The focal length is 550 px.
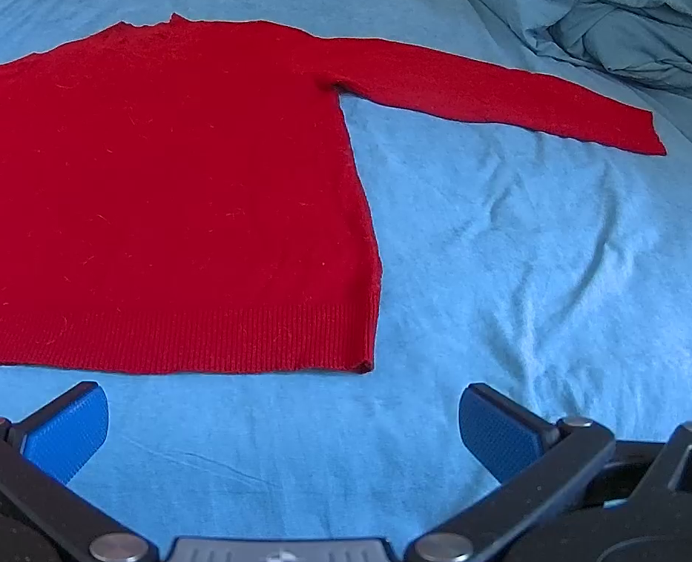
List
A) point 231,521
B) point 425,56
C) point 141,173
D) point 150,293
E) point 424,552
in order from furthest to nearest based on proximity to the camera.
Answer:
point 425,56 → point 141,173 → point 150,293 → point 231,521 → point 424,552

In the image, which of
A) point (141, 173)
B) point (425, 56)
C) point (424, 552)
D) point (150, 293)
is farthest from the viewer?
point (425, 56)

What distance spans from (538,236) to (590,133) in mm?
217

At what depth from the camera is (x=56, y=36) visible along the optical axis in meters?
0.698

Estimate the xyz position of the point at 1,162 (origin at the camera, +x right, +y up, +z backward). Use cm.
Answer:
(-33.8, 11.9, -46.2)

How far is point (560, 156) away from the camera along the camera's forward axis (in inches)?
22.08

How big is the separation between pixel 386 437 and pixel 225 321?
13.2 cm

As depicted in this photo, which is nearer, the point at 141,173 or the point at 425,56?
the point at 141,173

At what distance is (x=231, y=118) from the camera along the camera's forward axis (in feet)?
1.787

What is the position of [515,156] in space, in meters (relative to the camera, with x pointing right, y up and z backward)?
(0.179, 0.128, -0.550)

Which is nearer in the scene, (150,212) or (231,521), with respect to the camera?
(231,521)

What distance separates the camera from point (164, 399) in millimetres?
323

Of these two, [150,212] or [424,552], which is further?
[150,212]

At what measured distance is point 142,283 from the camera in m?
0.377

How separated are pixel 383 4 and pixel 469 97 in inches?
13.80

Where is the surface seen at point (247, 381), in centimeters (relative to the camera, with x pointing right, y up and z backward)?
(-6.1, -6.3, -33.9)

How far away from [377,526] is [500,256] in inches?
9.74

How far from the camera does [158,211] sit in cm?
43.1

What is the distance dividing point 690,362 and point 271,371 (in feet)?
1.079

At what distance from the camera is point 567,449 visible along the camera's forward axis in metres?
0.083

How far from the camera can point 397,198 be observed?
48.2 cm

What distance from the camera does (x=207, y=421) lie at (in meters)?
0.317

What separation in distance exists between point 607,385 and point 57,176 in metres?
0.494
